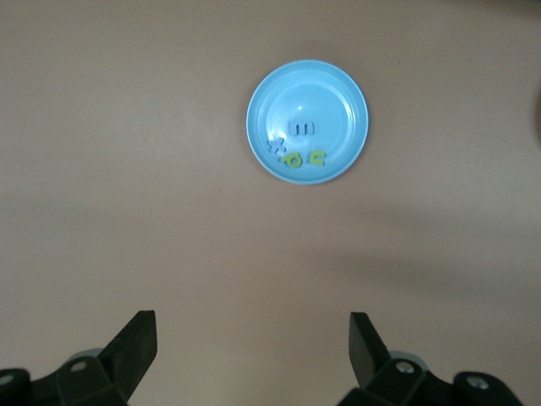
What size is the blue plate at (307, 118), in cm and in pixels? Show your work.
Actual size: about 20.0 cm
Edge pixels: (307, 60), (307, 183)
Size in the image = 183 - 60 = 123 px
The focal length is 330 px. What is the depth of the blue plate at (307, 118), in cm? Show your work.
Depth = focal length * actual size / size in the image = 330 * 20.0 / 123 = 53.7 cm
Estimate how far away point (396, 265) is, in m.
0.58
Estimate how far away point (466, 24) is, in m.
0.53
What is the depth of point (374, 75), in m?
0.54
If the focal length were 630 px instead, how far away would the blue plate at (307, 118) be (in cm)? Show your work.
Depth = focal length * actual size / size in the image = 630 * 20.0 / 123 = 102.4 cm
